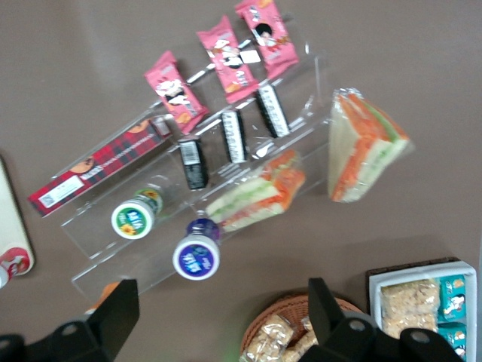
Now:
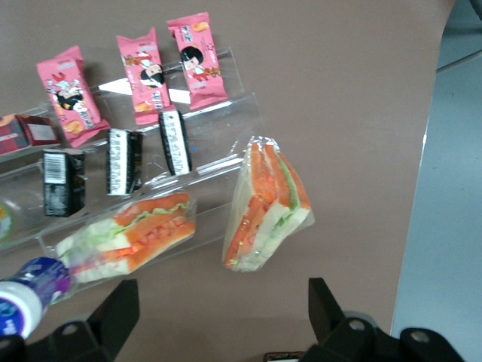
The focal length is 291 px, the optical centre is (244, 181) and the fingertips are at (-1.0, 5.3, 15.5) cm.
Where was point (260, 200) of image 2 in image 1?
[366, 140]
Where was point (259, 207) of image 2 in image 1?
[363, 146]
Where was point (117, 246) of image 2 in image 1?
[269, 195]
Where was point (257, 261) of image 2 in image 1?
[361, 191]
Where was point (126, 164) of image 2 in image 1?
[240, 137]
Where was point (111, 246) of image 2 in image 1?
[264, 197]
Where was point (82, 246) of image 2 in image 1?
[234, 202]
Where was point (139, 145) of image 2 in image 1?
[241, 120]
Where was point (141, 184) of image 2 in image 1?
[249, 151]
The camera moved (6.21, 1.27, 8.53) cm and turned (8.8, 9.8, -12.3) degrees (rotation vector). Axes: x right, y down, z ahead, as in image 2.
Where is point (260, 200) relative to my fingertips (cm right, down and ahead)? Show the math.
Match in image 1: (366, 140)
Lens distortion: small
Corrected for the turn = (366, 140) rotated by (-8.8, -9.8, 12.3) degrees = (312, 206)
Shift in x = 312 - 260 = 52 px
Pixels from centre = 312 - 244 = 68 px
Depth = (focal length × move right - pixels from centre × move ahead) / shift = (291 × 6.21 - 68 × 8.53) / 52 = (1807.11 - 580.04) / 52 = 1227.07 / 52 = 23.6 cm
Right of the camera = (x - centre x) × depth / focal length = (260 - 244) × 23.6 / 291 = 1.3 cm
Down from the camera = (y - centre y) × depth / focal length = (200 - 181) × 23.6 / 291 = 1.5 cm
From the fingertips = (right, down, depth) - fingertips = (1.3, 1.5, 23.6) - (-1.0, 5.3, 15.5) = (2.3, -3.8, 8.1) cm
Between the fingers? no
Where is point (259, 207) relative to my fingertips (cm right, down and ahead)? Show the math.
Match in image 1: (363, 146)
Lens distortion: small
Corrected for the turn = (363, 146) rotated by (-8.8, -9.8, 12.3) degrees = (308, 211)
Shift in x = 308 - 259 = 49 px
Pixels from centre = 308 - 244 = 64 px
Depth = (focal length × move right - pixels from centre × move ahead) / shift = (291 × 6.21 - 64 × 8.53) / 49 = (1807.11 - 545.92) / 49 = 1261.19 / 49 = 25.7 cm
Right of the camera = (x - centre x) × depth / focal length = (259 - 244) × 25.7 / 291 = 1.3 cm
Down from the camera = (y - centre y) × depth / focal length = (207 - 181) × 25.7 / 291 = 2.3 cm
From the fingertips = (right, down, depth) - fingertips = (1.3, 2.3, 25.7) - (-1.0, 5.3, 15.5) = (2.3, -3.0, 10.2) cm
Between the fingers? no
